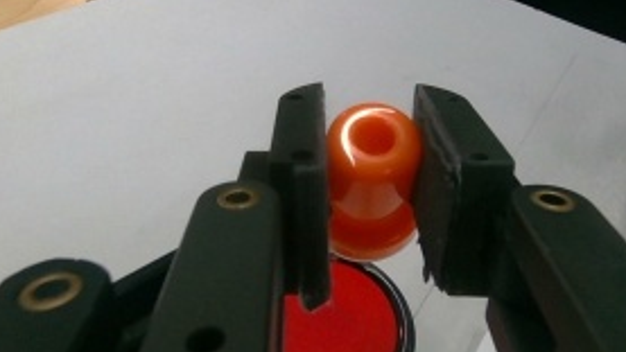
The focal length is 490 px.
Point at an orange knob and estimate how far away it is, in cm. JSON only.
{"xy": [371, 134], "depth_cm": 9.9}
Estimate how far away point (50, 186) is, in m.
0.219
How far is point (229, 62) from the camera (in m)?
0.311
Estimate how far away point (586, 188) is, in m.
0.277
